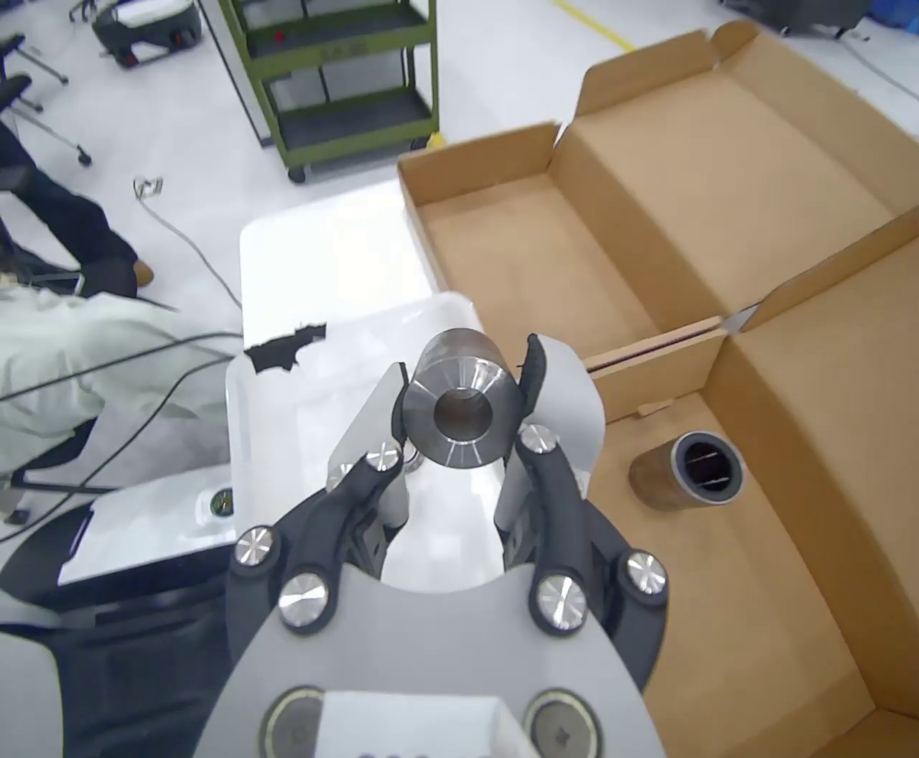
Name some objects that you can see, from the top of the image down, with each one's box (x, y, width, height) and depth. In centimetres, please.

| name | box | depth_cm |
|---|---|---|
| green utility cart | [219, 0, 220, 184] | 130.6 |
| open cardboard box | [399, 22, 520, 348] | 33.5 |

